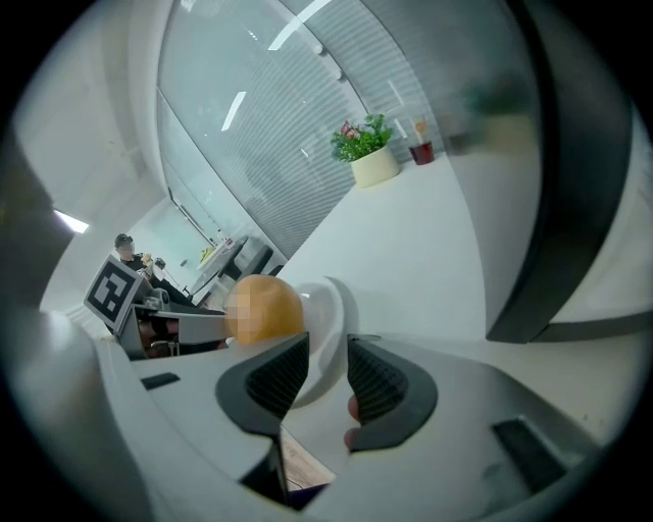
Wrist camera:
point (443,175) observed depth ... 8.8 in
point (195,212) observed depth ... 80.2 in
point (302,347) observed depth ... 3.7 in
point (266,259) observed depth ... 17.4 in
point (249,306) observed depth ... 4.5 in
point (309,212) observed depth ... 32.5 in
